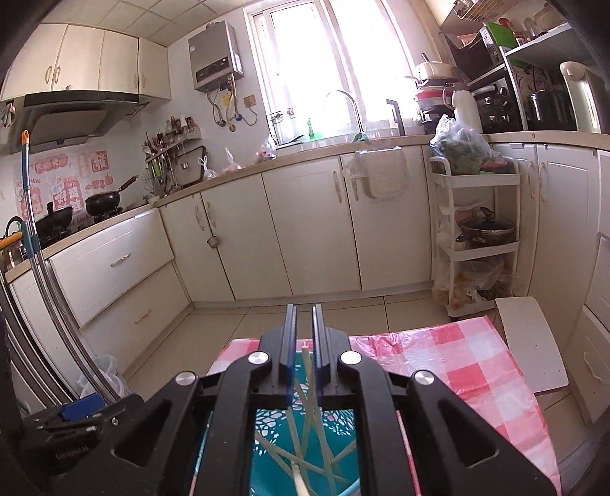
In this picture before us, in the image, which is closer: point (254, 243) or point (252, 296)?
point (254, 243)

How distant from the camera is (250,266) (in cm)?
124.9

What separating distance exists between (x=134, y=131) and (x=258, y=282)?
5.723 ft

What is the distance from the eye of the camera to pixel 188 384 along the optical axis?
0.064 metres

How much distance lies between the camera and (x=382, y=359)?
1.071ft

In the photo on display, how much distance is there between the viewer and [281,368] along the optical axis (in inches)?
3.12

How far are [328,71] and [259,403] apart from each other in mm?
1813

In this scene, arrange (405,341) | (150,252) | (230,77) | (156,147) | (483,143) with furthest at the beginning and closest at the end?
(156,147) → (230,77) → (150,252) → (483,143) → (405,341)

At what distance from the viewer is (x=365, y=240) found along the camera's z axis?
106.4 cm

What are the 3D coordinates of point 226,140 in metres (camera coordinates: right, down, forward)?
(-0.576, -0.848, 1.503)

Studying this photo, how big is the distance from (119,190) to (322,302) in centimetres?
142.8

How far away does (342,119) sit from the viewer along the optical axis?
4.557ft

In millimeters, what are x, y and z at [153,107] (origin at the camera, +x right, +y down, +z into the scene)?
(-1300, -1272, 1391)

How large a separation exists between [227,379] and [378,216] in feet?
3.367

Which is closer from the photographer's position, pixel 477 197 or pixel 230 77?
pixel 477 197

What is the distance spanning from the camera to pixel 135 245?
101.4cm

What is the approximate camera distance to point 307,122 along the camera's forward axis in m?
1.420

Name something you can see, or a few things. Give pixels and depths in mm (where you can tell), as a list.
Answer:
- holder [275,469]
- chopstick [308,366]
- white trolley [477,236]: 721 mm
